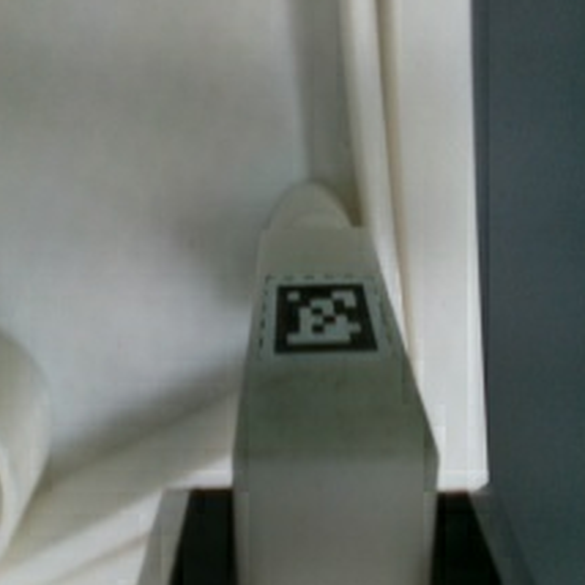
3D distance between the point at x=430, y=72 and the point at x=299, y=211 (cm)	4.8
line length the point at x=466, y=263 to the point at x=531, y=504 (cm)	8.9
the point at x=135, y=416 depth (from camera) (cm)	16.2
